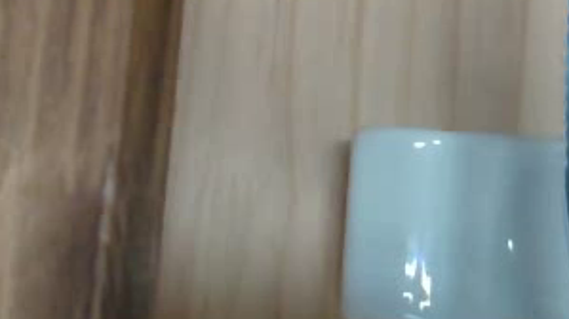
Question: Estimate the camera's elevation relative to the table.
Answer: 249 mm.

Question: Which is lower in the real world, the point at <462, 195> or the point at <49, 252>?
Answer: The point at <462, 195>.

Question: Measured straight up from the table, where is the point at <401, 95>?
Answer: 0 mm.

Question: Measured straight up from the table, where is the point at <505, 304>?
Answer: 15 mm.

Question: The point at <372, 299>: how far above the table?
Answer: 15 mm.

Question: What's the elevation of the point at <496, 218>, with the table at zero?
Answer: 18 mm.

